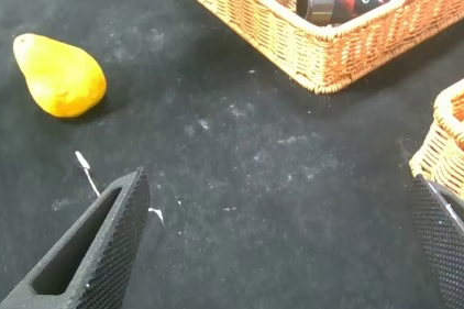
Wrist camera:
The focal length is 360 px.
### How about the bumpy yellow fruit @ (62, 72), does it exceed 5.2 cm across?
Yes

